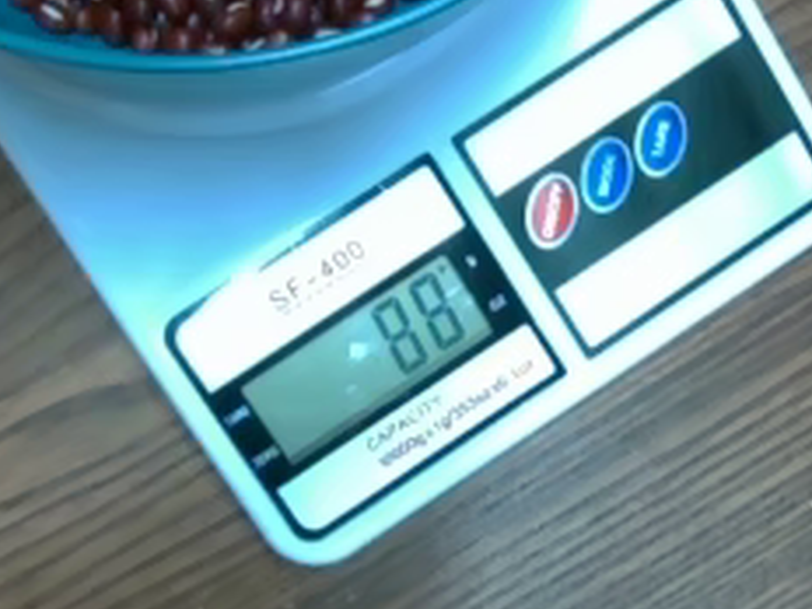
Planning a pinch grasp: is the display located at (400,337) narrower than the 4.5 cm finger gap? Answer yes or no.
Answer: Yes.
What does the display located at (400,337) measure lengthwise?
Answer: Based on the photo, the length of the display located at (400,337) is estimated at 5.3 cm.
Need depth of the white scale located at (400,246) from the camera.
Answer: In camera coordinates, the white scale located at (400,246) has a depth of 24.2 cm.
